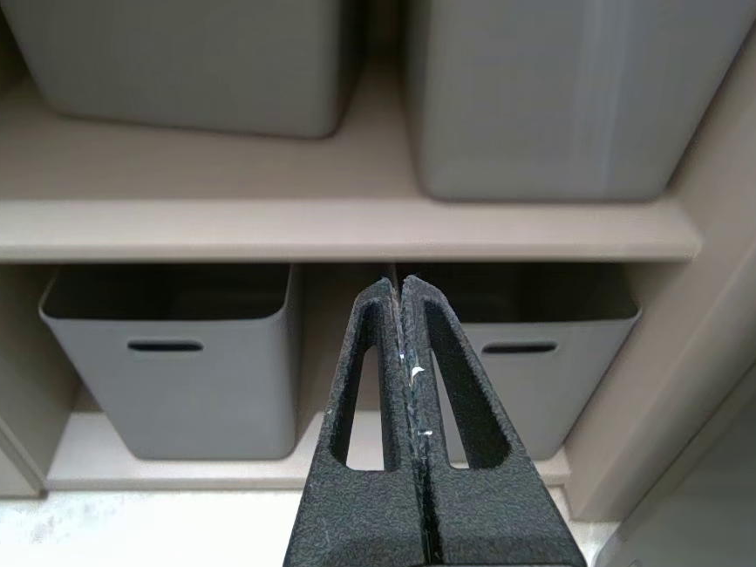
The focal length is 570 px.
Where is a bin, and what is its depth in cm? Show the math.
Position in the image: (177, 332)
Endpoints: (71, 361), (297, 361)
Apparent size = 297 - 71 = 226 px
Real size ≈ 24.5 cm
Depth = focal length × real size / apparent size = 570 × 24.5 / 226 = 61.8 cm
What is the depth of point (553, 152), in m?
0.48
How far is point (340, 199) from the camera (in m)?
0.53
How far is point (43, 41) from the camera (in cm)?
55.2
